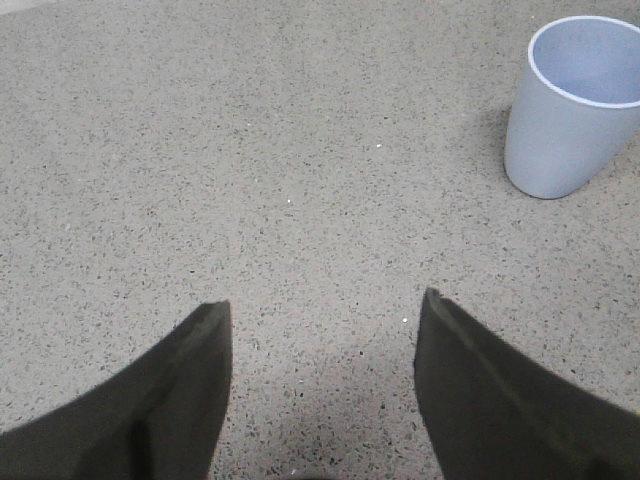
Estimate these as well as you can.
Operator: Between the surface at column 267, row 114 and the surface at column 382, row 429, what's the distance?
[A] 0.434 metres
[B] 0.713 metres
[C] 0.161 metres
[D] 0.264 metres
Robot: [D]
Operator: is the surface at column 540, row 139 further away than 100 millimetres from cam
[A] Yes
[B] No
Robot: [A]
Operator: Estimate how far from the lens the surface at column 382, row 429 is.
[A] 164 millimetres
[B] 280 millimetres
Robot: [B]
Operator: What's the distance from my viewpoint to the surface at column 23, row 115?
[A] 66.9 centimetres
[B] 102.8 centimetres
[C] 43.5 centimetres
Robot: [C]
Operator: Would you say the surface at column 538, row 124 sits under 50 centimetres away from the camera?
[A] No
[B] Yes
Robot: [B]
